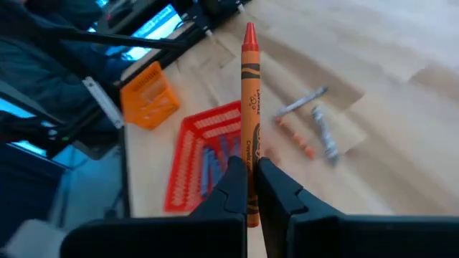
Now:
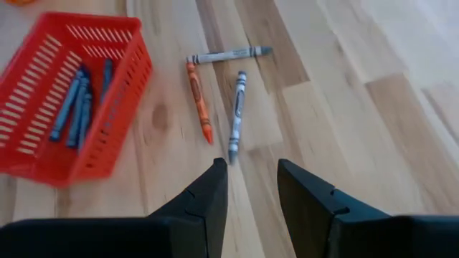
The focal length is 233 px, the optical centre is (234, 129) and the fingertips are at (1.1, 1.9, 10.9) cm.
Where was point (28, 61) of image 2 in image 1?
[180, 151]
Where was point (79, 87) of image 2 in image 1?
[209, 157]
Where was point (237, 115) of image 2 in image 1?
[324, 135]
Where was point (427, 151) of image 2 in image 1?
out of view
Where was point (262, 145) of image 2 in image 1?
[353, 146]
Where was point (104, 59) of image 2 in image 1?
[218, 136]
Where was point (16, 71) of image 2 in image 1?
[177, 159]
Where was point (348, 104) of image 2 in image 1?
[403, 97]
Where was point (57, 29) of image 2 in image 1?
[190, 126]
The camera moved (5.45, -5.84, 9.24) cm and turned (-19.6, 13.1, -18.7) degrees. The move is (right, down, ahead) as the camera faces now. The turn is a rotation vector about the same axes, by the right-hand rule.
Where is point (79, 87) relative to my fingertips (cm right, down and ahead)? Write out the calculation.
Match in image 1: (209, 157)
Lens distortion: small
Without the rotation = (209, 157) rotated by (19.6, -13.1, 18.7) degrees = (157, 57)
Shift in x = 157 − 79 = 78 px
Pixels from centre = 157 − 234 = -77 px
Depth = (focal length × move right − pixels from centre × move ahead) / shift = (233 × 5.45 − (-77) × 9.24) / 78 = (1269.85 − (-711.48)) / 78 = 1981.33 / 78 = 25.4 cm
Right of the camera ≈ -17.1 cm
Down from the camera ≈ -4.7 cm
Offset = (right, down, depth) − fingertips = (-17.1, -4.7, 25.4) − (1.1, 1.9, 10.9) = (-18.2, -6.6, 14.5) cm
Is that point where the fingertips would close? no
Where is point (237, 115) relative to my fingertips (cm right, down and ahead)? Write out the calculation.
Match in image 1: (324, 135)
Lens distortion: small
Without the rotation = (324, 135) rotated by (19.6, -13.1, 18.7) degrees = (276, 76)
Shift in x = 276 − 237 = 39 px
Pixels from centre = 276 − 234 = 42 px
Depth = (focal length × move right − pixels from centre × move ahead) / shift = (233 × 5.45 − 42 × 9.24) / 39 = (1269.85 − 388.08) / 39 = 881.77 / 39 = 22.6 cm
Right of the camera = (x − centre x) × depth / focal length = (237 − 234) × 22.6 / 233 = 0.3 cm
Down from the camera = (y − centre y) × depth / focal length = (115 − 129) × 22.6 / 233 = -1.4 cm
Offset = (right, down, depth) − fingertips = (0.3, -1.4, 22.6) − (1.1, 1.9, 10.9) = (-0.8, -3.3, 11.7) cm
Is that point where the fingertips would close? no
